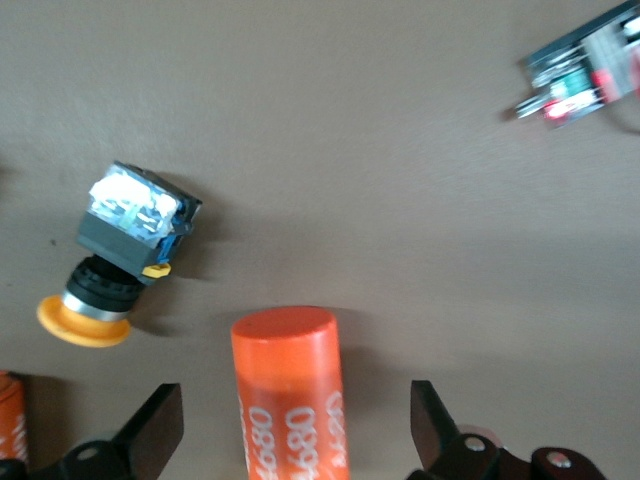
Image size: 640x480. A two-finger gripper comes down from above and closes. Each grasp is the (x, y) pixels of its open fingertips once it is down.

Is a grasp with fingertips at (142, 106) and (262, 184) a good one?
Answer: No

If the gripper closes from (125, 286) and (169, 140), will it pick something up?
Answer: Yes

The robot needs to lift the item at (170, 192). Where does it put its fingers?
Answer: [[124, 278], [177, 153]]

